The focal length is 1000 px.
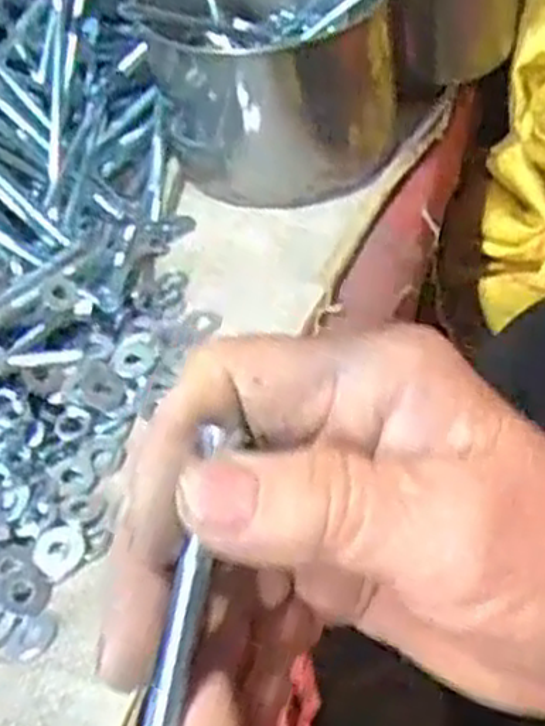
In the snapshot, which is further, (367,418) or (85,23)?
(85,23)

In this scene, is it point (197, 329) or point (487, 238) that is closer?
point (197, 329)

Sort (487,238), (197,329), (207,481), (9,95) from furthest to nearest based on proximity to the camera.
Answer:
(487,238) > (9,95) > (197,329) > (207,481)

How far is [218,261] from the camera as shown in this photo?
1.668 feet

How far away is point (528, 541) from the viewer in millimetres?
197

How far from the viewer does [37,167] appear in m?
0.534

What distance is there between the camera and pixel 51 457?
42.3cm

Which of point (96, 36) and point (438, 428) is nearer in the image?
point (438, 428)

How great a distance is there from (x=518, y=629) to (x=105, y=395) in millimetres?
269

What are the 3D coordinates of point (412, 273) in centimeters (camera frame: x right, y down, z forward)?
(7.2, -4.6, 51.4)

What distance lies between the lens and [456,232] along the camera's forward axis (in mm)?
612

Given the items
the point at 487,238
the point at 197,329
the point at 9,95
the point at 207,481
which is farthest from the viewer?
the point at 487,238

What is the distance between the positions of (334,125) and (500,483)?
355mm

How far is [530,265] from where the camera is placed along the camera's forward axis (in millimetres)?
601

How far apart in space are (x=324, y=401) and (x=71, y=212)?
1.174 ft

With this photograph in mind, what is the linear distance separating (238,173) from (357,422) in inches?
13.71

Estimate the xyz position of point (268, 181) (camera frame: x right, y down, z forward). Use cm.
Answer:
(-0.2, -9.7, 53.9)

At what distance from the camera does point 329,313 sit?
0.474 meters

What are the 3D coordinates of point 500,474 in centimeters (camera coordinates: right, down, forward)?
(4.7, 2.3, 20.3)

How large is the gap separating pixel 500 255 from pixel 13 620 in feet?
1.217

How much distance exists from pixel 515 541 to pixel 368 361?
0.161 feet

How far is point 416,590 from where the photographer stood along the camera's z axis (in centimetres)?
20.1

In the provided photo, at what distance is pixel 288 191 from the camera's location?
0.541m
